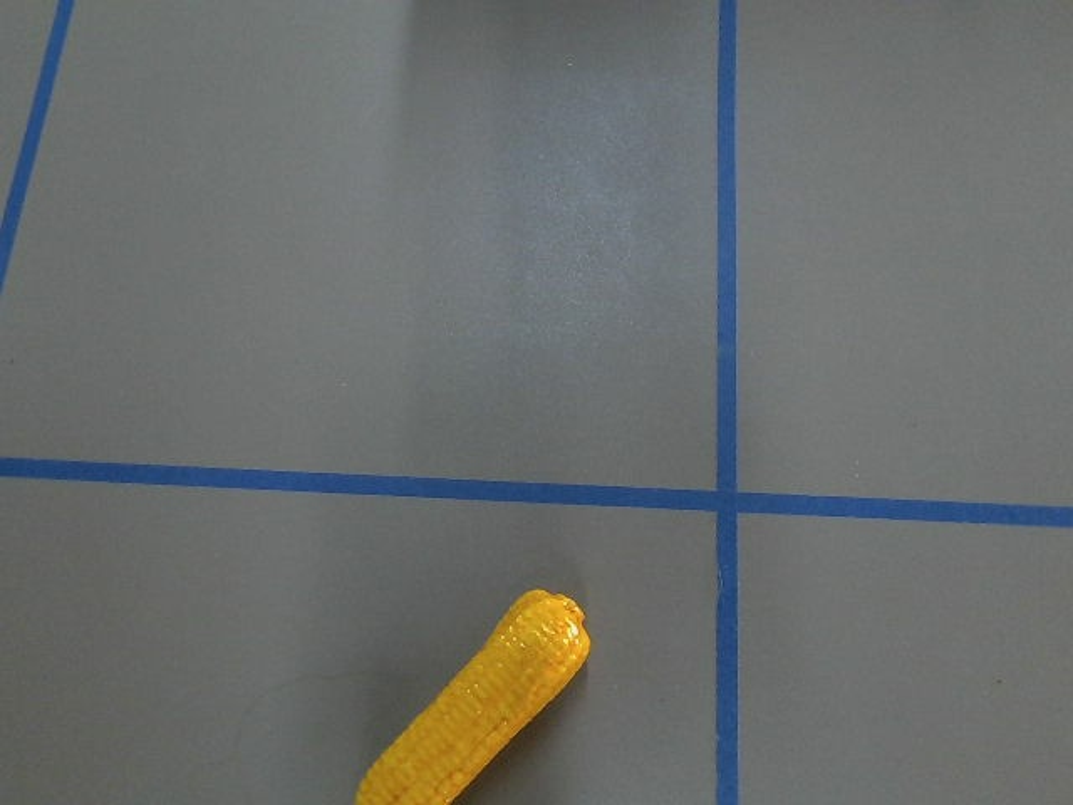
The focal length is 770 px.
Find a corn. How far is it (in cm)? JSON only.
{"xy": [478, 713], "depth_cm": 32.6}
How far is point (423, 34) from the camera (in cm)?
45.2
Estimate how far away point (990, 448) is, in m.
0.384
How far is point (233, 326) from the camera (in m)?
0.413
